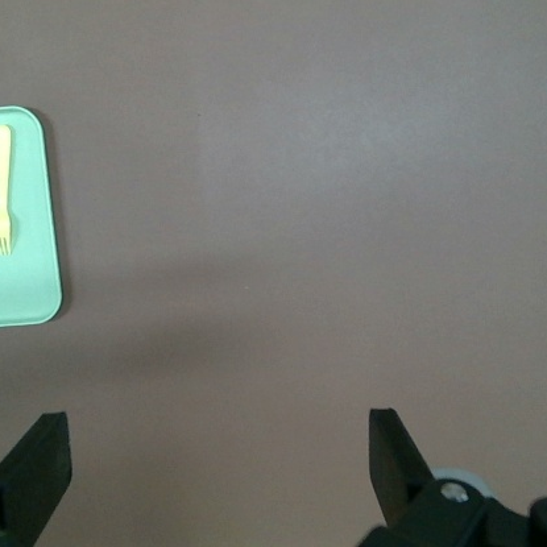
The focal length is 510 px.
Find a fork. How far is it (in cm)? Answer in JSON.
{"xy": [0, 223], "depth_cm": 61.9}
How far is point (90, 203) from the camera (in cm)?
61.9
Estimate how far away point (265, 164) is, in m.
0.61
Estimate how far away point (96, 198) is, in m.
0.62
